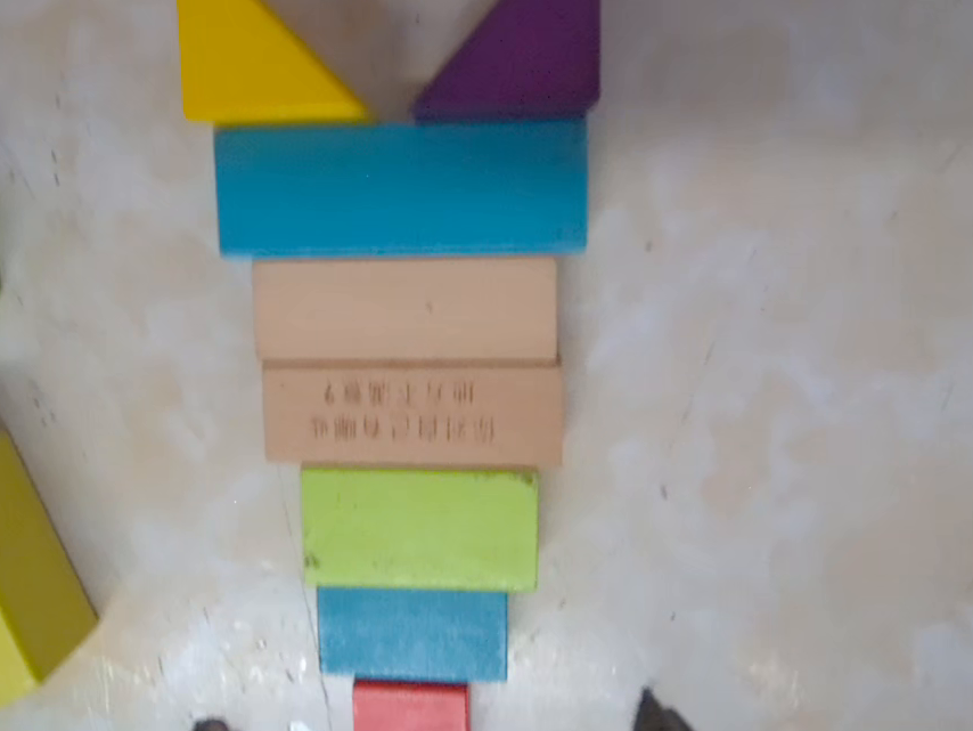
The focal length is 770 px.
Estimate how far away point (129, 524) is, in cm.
21.9
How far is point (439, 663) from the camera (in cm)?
19.9
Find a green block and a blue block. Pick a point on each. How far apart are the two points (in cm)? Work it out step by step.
Green block: pixel (397, 529), depth ≈ 19.4 cm
Blue block: pixel (359, 187), depth ≈ 18.3 cm
Difference in the image plane ≈ 7.9 cm
Depth difference = 19.4 - 18.3 = 1.1 cm
Total distance = sqrt(difference in the image plane^2 + depth difference^2) = sqrt(7.9^2 + 1.1^2) = 8.0 cm
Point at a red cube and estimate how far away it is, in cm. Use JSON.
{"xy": [411, 720], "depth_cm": 20.0}
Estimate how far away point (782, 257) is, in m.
0.190
